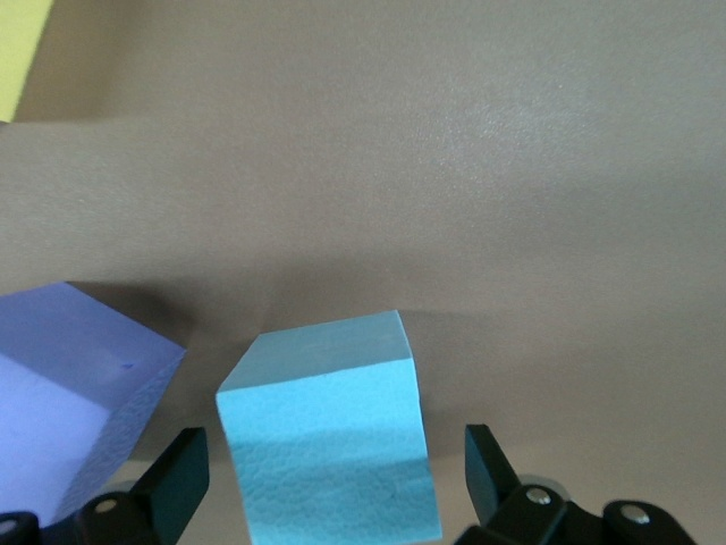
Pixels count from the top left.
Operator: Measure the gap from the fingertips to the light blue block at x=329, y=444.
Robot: The light blue block at x=329, y=444 is 37 mm away.
